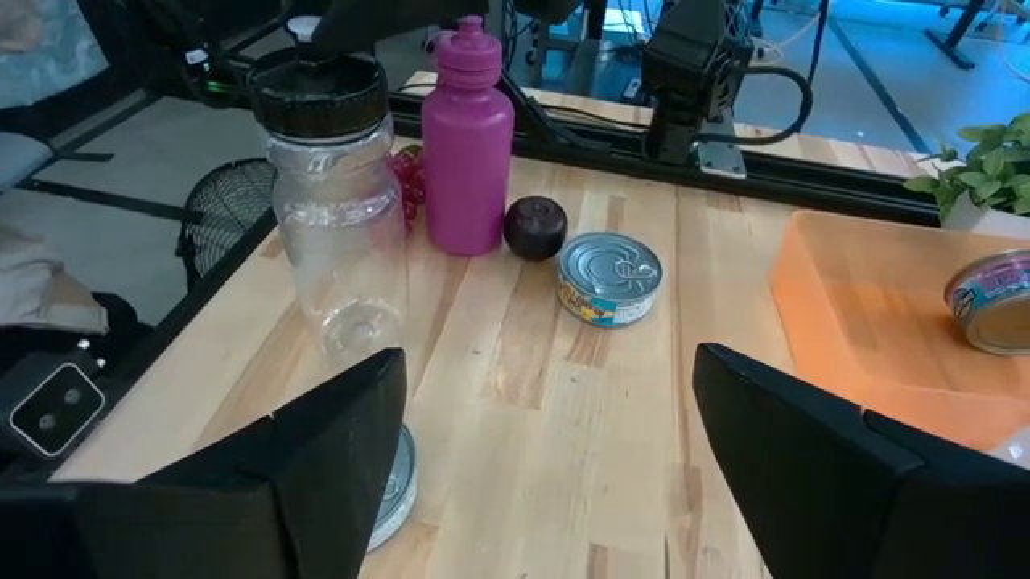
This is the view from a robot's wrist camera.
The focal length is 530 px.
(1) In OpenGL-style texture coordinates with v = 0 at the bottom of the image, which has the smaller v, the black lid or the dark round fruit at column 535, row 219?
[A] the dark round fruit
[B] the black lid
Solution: A
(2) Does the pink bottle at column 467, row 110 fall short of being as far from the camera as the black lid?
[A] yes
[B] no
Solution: B
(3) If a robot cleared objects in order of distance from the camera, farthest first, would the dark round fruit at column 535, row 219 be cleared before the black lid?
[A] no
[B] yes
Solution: B
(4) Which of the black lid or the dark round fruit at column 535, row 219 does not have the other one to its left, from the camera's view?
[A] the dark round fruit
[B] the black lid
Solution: B
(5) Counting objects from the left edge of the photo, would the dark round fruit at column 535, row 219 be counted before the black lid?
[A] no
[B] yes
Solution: A
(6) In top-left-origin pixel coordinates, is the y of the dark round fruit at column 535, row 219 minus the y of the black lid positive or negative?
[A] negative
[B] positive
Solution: B
